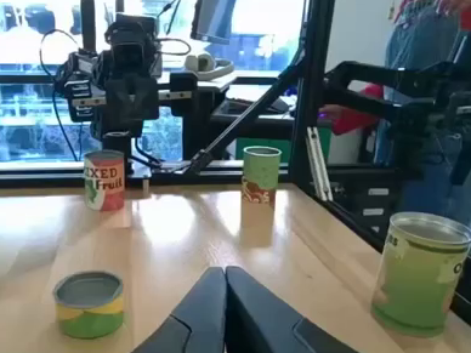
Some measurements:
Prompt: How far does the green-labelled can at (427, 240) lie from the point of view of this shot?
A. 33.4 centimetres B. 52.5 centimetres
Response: A

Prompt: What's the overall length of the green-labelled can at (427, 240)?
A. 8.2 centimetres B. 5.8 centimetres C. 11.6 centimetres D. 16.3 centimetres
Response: C

